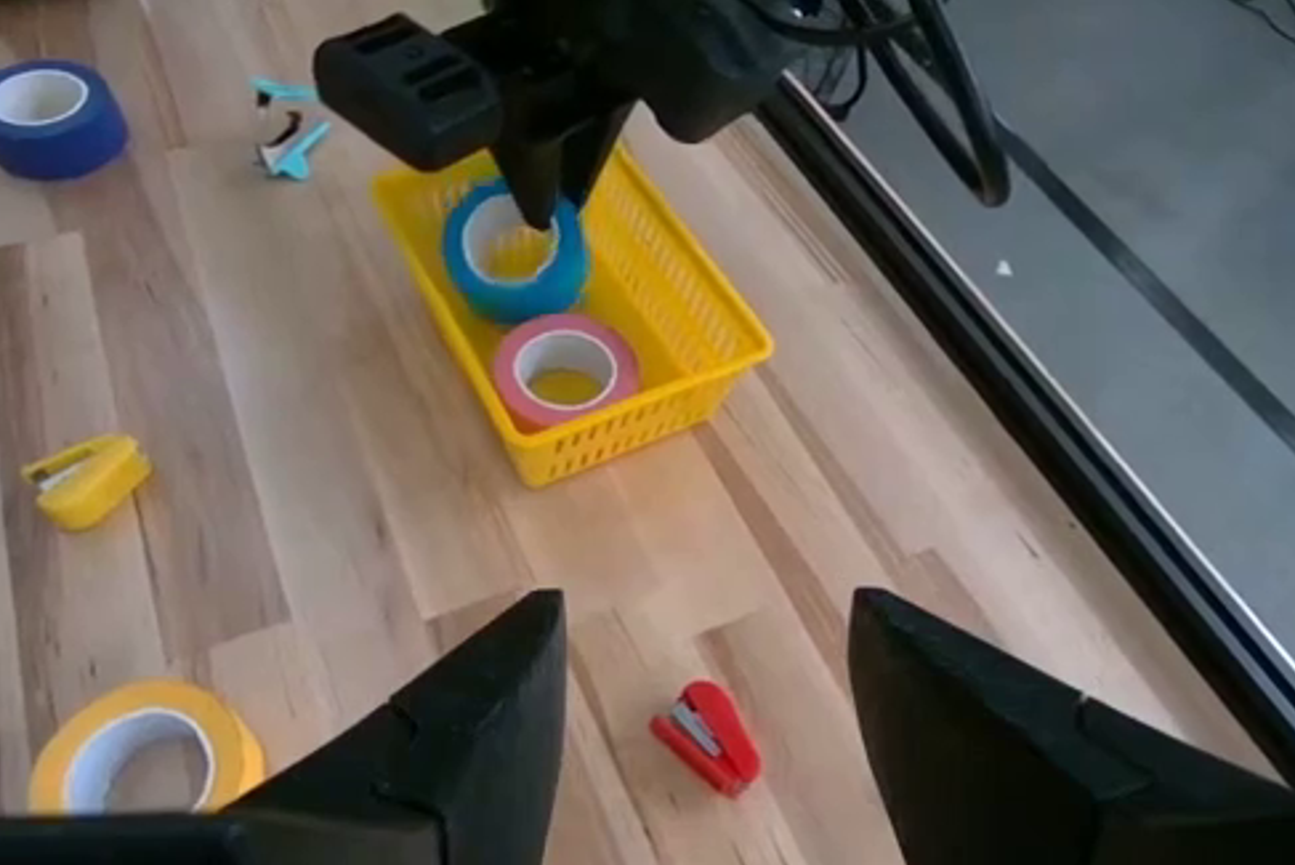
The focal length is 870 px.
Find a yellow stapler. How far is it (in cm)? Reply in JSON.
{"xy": [81, 477], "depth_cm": 31.6}
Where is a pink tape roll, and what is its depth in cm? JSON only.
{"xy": [559, 342], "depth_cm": 36.8}
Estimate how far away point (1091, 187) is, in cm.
196.4
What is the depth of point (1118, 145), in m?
2.070
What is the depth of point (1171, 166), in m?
2.046
